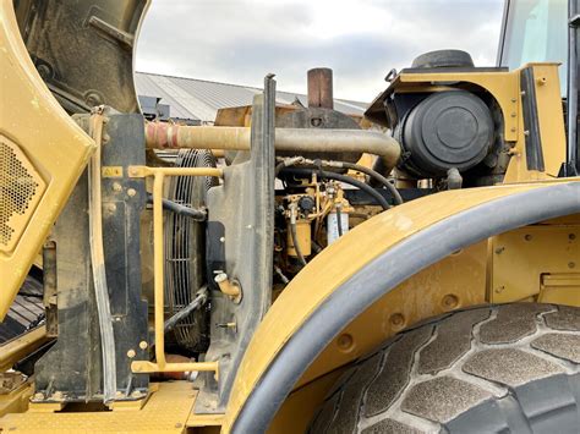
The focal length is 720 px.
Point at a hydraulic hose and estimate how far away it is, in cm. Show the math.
Location: (351, 168)
Opposite edges: (285, 159), (401, 197)
Apparent span = √((401 - 285)² + (197 - 159)²) = 122 px
Physical span ≈ 56.8 cm
Distance from the camera = focal length · physical span / apparent span = 720 · 56.8 / 122 = 335.2 cm
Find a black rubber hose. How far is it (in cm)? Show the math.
Location: (342, 180)
Opposite edges: (284, 169), (388, 203)
Apparent span = √((388 - 284)² + (203 - 169)²) = 109 px
Physical span ≈ 50.7 cm
Distance from the camera = focal length · physical span / apparent span = 720 · 50.7 / 109 = 334.9 cm
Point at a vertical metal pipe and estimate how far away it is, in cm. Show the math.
Location: (158, 269)
Opposite edges: (156, 171), (160, 369)
Apparent span = √((160 - 156)² + (369 - 171)²) = 198 px
Physical span ≈ 73.0 cm
Distance from the camera = focal length · physical span / apparent span = 720 · 73.0 / 198 = 265.5 cm
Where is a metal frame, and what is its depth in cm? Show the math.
Location: (160, 269)
Opposite edges: (163, 169), (165, 369)
Apparent span = √((165 - 163)² + (369 - 169)²) = 200 px
Physical span ≈ 75.9 cm
Distance from the camera = focal length · physical span / apparent span = 720 · 75.9 / 200 = 273.2 cm
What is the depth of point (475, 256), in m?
2.67
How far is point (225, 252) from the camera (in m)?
2.92
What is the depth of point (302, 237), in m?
3.13
